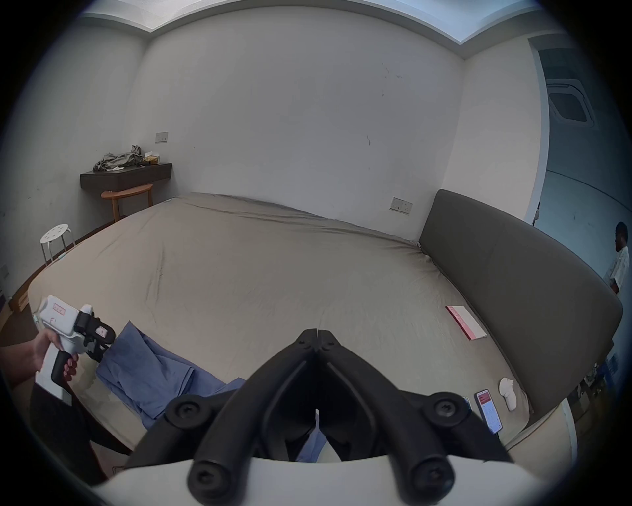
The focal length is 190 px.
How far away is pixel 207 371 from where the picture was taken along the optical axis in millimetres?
295

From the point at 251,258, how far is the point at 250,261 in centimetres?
2.2

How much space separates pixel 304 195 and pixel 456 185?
3.755 ft

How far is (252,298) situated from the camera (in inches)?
20.62

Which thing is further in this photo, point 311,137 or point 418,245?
point 418,245

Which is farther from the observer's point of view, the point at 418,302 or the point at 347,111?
the point at 347,111

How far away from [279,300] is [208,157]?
4.485 feet

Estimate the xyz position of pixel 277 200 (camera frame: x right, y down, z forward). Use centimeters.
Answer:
(-28.8, -40.8, 137.8)

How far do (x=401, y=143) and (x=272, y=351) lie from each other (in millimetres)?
1469

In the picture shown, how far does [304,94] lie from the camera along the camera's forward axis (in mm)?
1010

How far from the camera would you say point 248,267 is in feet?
2.142

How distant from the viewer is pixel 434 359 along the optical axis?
43.8 cm

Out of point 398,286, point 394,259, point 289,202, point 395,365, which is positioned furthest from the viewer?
point 289,202

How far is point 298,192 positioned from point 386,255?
778 millimetres

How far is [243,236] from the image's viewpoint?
85.0 centimetres

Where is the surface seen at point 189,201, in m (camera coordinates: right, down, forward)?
(-0.907, -0.372, 1.118)

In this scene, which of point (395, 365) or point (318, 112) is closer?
point (395, 365)

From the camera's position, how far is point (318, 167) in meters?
1.257

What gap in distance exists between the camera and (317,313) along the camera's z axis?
21.14 inches

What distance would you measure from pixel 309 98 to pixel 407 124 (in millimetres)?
736

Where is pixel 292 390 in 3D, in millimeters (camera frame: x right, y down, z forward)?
(-10, 57, 65)

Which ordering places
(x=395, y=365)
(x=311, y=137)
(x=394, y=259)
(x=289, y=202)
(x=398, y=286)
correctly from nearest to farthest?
(x=395, y=365) < (x=398, y=286) < (x=394, y=259) < (x=311, y=137) < (x=289, y=202)

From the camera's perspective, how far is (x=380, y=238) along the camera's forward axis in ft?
4.294
